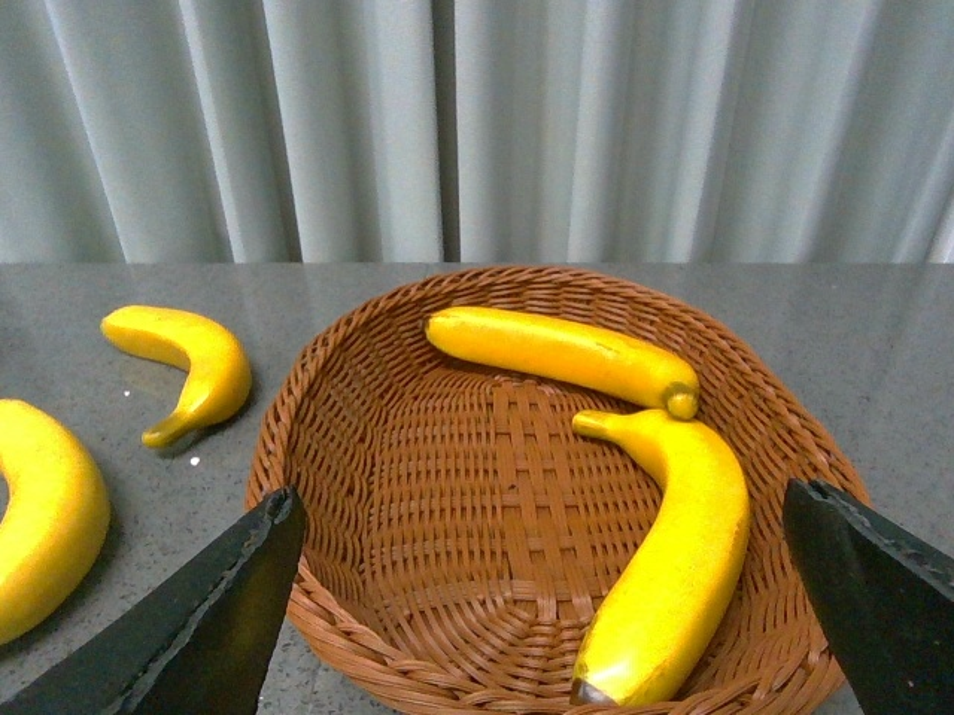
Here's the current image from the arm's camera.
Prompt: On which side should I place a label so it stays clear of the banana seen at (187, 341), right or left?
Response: Right

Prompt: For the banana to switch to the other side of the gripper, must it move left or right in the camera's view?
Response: Right

